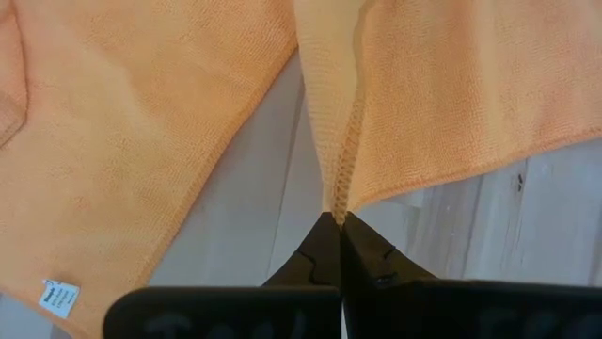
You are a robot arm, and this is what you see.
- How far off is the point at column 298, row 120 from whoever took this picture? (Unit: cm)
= 19.4
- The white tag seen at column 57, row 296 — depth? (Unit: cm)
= 20.0
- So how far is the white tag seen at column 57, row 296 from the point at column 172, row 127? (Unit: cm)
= 13.6
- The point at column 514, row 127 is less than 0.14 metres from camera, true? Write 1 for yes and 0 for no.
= 0
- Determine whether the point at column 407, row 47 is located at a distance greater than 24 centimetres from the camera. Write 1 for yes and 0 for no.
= 0
